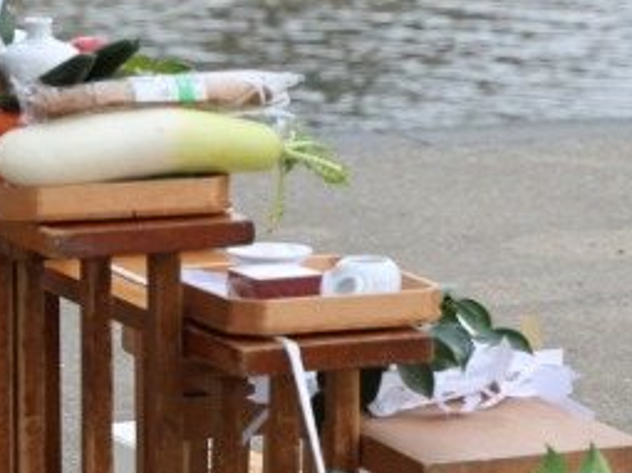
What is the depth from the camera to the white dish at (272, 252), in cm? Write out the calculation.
Edges: (230, 251), (312, 252)
True size across the view ≈ 9.0 cm
Size in the image = √((312 - 230)² + (252 - 251)²) = 82 px
Focal length ≈ 5560 px
Depth = focal length × true size / size in the image = 5560 × 9.0 / 82 = 610.2 cm
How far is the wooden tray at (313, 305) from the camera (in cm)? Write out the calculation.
Edges: (183, 299), (440, 294)
True size across the view ≈ 26.4 cm
Size in the image = √((440 - 183)² + (299 - 294)²) = 257 px
Depth = focal length × true size / size in the image = 5560 × 26.4 / 257 = 571.1 cm
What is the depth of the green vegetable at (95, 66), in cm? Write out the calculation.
Edges: (39, 83), (139, 51)
True size across the view ≈ 11.1 cm
Size in the image = √((139 - 39)² + (83 - 51)²) = 105 px
Depth = focal length × true size / size in the image = 5560 × 11.1 / 105 = 587.8 cm
